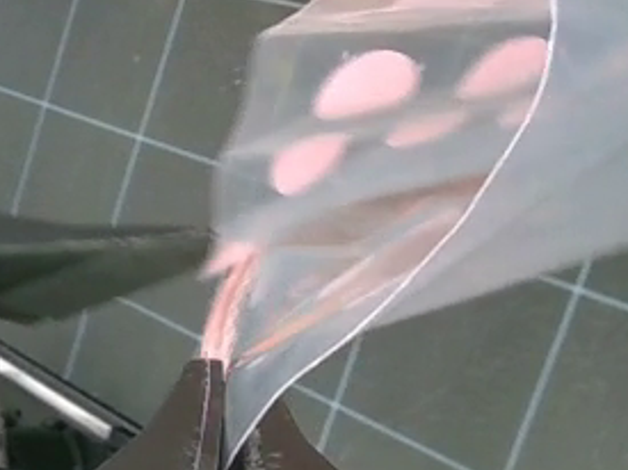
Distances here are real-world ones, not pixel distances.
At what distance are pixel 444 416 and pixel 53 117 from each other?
1.210 ft

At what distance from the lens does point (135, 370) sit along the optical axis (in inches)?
23.35

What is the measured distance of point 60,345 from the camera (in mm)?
633

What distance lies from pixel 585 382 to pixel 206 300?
23.7cm

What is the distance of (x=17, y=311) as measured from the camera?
259 mm

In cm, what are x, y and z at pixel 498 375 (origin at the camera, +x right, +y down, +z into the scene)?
(9.5, 7.3, 46.8)

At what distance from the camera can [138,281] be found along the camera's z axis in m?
0.26

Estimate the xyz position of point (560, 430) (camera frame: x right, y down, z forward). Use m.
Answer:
(0.121, 0.097, 0.449)

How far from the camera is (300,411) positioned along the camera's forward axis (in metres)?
0.53

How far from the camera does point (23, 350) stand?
651 mm

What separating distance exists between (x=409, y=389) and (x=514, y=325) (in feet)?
0.22

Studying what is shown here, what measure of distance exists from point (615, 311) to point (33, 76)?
0.46 m

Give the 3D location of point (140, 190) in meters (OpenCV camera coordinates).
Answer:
(-0.119, -0.030, 0.608)

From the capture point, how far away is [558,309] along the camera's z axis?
0.46 meters

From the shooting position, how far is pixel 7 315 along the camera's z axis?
0.856 ft

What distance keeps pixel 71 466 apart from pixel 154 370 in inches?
3.44

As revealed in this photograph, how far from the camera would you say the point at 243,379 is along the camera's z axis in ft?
0.43
